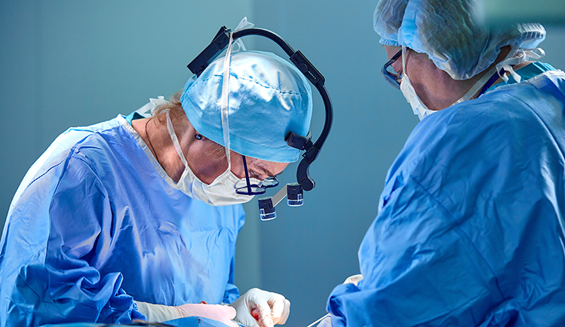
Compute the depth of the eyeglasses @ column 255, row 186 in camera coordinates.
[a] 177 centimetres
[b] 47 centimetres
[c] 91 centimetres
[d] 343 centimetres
c
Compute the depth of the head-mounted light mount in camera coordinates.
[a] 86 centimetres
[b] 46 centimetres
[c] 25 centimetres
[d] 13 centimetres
a
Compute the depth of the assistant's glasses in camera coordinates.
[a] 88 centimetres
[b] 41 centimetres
a
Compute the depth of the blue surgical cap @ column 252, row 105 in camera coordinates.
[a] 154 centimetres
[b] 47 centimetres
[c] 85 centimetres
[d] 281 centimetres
c
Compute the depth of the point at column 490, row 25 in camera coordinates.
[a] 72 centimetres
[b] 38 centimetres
a
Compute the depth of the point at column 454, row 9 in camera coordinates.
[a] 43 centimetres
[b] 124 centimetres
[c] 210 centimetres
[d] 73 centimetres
d
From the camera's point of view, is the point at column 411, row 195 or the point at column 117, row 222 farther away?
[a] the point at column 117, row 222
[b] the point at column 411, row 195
a
